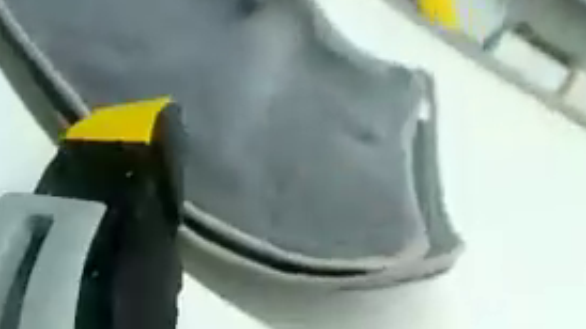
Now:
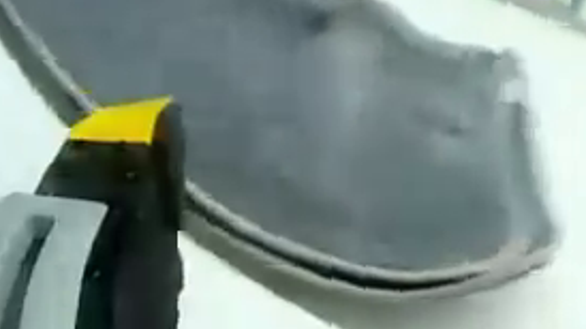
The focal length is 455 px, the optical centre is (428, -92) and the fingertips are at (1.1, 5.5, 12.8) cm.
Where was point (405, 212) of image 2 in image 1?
[310, 201]
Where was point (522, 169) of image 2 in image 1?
[426, 181]
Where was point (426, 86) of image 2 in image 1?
[344, 90]
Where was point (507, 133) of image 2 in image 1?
[413, 147]
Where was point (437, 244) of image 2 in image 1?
[339, 236]
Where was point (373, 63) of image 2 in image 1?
[294, 54]
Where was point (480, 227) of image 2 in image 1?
[381, 227]
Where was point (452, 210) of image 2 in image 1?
[355, 207]
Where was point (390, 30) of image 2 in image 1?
[313, 28]
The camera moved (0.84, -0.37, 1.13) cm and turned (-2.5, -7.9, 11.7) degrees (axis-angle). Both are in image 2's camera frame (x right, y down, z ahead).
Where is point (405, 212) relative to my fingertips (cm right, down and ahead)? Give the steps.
Same point in image 1: (310, 201)
Lens distortion: too large to triangulate
Estimated depth ≈ 16.1 cm
Right of the camera ≈ -1.0 cm
Down from the camera ≈ 12.9 cm
From the fingertips = (right, down, depth) − fingertips = (-1.0, 12.9, 16.1) − (1.1, 5.5, 12.8) = (-2.1, 7.4, 3.3) cm
Would closing now pinch that exact spot? no
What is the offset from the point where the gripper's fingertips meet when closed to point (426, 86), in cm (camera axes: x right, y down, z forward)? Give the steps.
Same point in image 1: (344, 90)
Lens distortion: too large to triangulate
Estimated depth ≈ 30.8 cm
Right of the camera ≈ -0.2 cm
Down from the camera ≈ 12.7 cm
From the fingertips = (right, down, depth) − fingertips = (-0.2, 12.7, 30.8) − (1.1, 5.5, 12.8) = (-1.3, 7.2, 18.0) cm
Would closing now pinch that exact spot? no
